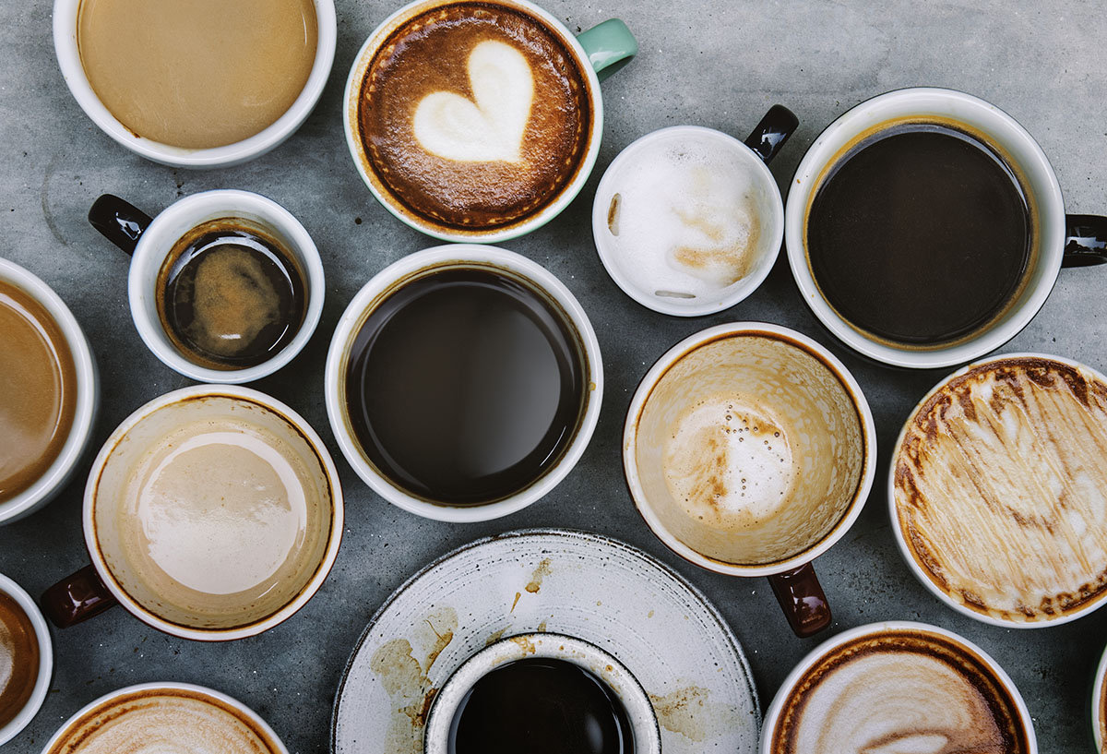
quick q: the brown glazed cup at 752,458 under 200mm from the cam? No
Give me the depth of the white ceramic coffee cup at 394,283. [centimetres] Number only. 32.1
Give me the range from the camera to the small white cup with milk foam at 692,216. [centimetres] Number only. 35.0
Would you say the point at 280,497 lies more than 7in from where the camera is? Yes
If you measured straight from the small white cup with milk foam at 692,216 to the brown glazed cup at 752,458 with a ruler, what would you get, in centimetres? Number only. 9.4
